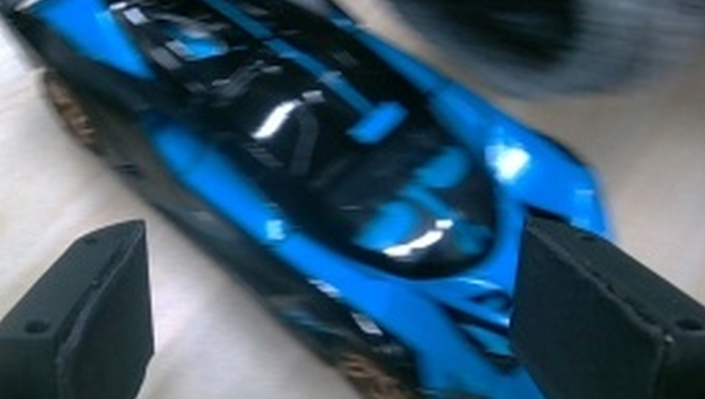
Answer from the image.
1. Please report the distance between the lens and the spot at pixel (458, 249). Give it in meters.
0.119 m
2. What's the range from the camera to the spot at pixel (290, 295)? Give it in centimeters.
11.7 cm
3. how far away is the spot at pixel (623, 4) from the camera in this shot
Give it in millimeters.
115 mm
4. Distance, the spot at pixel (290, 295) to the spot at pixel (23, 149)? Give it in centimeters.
7.6 cm
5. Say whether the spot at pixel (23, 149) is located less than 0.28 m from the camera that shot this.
Yep
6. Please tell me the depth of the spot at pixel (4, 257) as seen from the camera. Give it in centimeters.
12.1 cm
